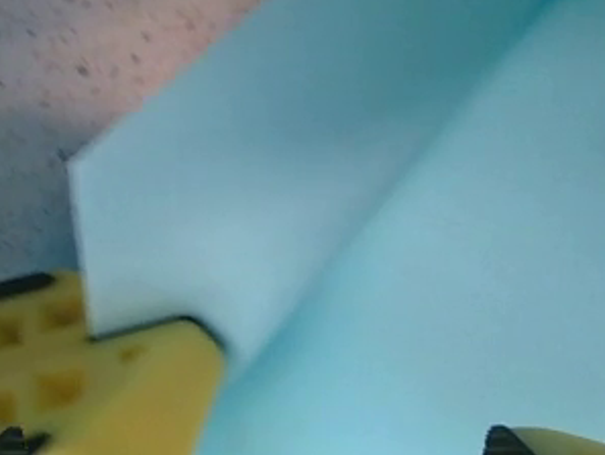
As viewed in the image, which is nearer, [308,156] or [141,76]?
[308,156]

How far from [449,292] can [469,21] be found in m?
0.05

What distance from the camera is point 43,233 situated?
0.23 m

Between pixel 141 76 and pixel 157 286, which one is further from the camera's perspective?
pixel 141 76

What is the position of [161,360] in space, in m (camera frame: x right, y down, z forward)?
(-0.027, 0.025, 0.153)

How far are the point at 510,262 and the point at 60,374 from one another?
88 millimetres

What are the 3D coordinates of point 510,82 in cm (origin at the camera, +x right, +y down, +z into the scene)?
(3.7, -2.6, 14.3)

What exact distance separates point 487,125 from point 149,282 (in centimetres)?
6.9

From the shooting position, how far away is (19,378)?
153mm

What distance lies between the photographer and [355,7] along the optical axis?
13.0 centimetres

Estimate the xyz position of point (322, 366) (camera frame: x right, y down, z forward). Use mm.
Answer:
(4, 30, 180)

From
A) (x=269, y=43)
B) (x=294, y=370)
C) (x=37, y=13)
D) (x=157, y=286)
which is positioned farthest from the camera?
(x=37, y=13)

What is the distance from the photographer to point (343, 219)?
154mm

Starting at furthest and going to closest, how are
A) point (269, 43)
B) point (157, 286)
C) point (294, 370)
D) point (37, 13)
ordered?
point (37, 13) > point (294, 370) > point (157, 286) > point (269, 43)

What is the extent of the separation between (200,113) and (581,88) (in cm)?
6.5

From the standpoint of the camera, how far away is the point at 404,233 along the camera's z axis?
0.529 ft

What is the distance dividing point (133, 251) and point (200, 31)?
6.2cm

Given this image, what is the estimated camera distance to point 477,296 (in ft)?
0.52

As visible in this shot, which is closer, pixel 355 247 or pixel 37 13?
pixel 355 247

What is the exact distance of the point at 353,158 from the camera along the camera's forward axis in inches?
5.75

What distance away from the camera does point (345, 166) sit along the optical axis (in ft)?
0.48

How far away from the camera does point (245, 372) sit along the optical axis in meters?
0.18
